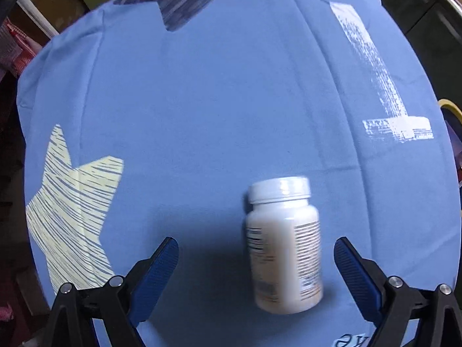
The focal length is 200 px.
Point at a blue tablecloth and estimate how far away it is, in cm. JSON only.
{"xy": [225, 102], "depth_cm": 15.7}
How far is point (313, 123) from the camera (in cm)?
16.0
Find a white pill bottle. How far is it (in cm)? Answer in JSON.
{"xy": [284, 246], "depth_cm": 10.6}
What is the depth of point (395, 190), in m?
0.161
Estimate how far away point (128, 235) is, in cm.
14.3
